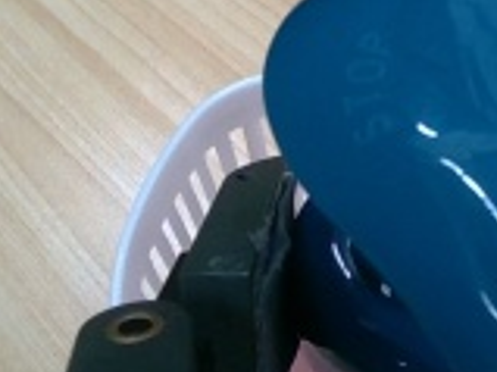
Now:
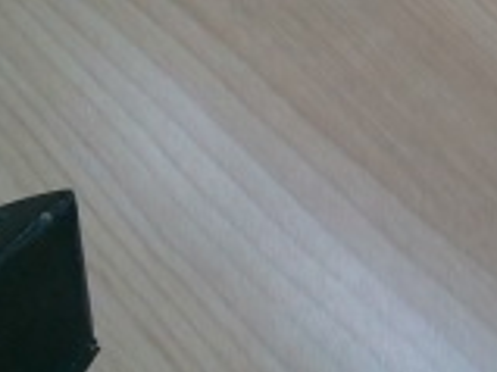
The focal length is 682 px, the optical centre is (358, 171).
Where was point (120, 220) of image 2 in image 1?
out of view
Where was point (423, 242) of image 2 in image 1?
out of view
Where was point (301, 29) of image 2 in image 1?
out of view
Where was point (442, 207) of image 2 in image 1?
out of view
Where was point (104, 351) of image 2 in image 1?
out of view
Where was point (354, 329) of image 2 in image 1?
out of view
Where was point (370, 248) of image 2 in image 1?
out of view
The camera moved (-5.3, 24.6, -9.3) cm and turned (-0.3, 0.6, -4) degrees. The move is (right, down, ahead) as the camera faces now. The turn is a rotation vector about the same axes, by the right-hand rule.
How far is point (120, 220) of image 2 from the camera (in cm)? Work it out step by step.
Match in image 1: out of view, so can't triangulate
Depth by eye ≈ 19.1 cm
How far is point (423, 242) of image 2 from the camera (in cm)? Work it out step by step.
Match in image 1: out of view, so can't triangulate
Depth by eye ≈ 19.3 cm
